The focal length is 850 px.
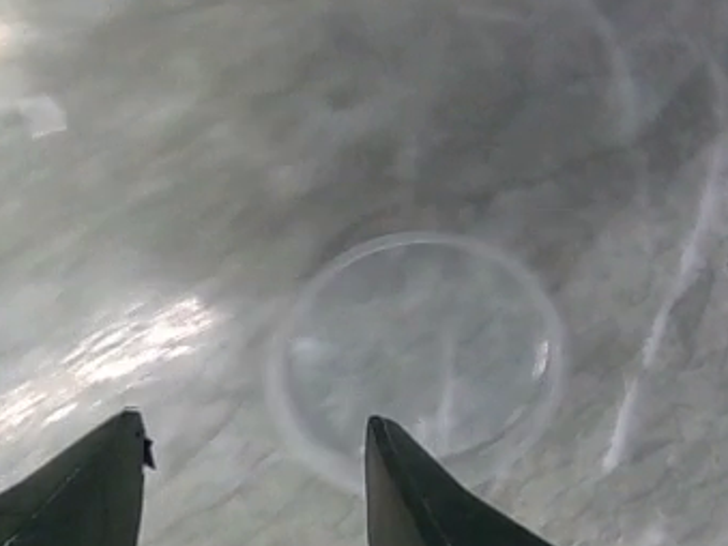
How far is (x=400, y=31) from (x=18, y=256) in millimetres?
94

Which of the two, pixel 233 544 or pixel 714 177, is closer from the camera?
pixel 714 177

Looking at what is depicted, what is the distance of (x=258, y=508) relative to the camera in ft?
0.682

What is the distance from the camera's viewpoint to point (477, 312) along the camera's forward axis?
0.196 m

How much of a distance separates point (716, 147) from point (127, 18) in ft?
0.409

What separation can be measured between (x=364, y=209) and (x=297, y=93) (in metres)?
0.028

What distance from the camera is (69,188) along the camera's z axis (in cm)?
17.6

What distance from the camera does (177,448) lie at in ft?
0.656

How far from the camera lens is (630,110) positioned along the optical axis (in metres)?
0.183

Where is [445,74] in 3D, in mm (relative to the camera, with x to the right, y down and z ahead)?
(16, -40, 177)

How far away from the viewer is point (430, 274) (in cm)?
19.1

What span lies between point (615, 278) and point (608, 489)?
5.7 centimetres

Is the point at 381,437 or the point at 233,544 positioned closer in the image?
the point at 381,437

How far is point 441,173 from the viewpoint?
0.602 feet

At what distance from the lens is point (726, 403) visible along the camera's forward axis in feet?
0.689

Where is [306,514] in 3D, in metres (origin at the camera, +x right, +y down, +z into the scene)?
(-0.015, 0.061, 0.210)

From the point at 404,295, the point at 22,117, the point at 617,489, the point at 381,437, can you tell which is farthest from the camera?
the point at 617,489

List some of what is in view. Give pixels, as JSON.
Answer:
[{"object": "clear round lid", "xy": [419, 349]}]
